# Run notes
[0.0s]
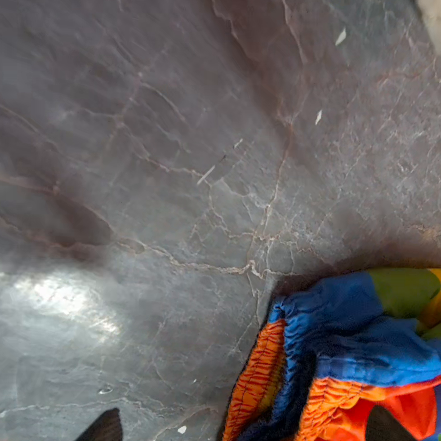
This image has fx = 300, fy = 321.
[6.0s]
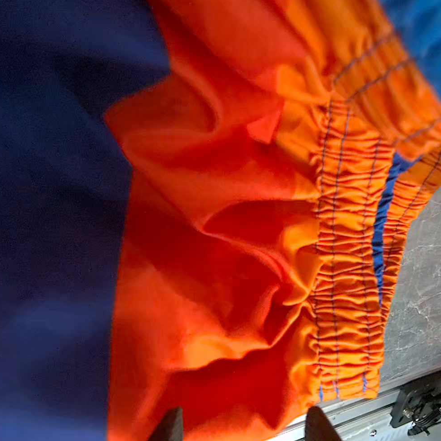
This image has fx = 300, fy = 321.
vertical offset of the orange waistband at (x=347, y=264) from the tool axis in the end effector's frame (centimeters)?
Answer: 1.7 centimeters up
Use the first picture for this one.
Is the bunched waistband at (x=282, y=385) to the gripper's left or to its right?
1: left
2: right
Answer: 2
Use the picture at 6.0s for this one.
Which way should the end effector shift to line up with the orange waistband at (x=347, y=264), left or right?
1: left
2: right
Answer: 2
